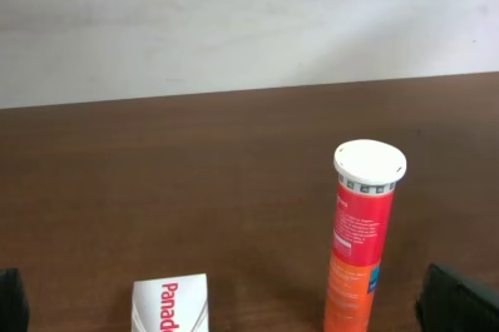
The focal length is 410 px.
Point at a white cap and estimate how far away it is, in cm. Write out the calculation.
Position in the image: (371, 163)
Opposite edges: (334, 162), (405, 162)
Span in pixels = 405 - 334 = 71 px
True span ~ 3.5 cm
Distance = focal length * true span / span in pixels = 410 * 3.5 / 71 = 20.2 cm
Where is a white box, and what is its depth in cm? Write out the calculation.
Position in the image: (168, 300)
Opposite edges: (132, 321), (207, 321)
Span in pixels = 207 - 132 = 75 px
True span ~ 4.7 cm
Distance = focal length * true span / span in pixels = 410 * 4.7 / 75 = 25.7 cm
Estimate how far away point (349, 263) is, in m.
0.224
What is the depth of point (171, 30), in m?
0.578
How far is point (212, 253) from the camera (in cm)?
33.7
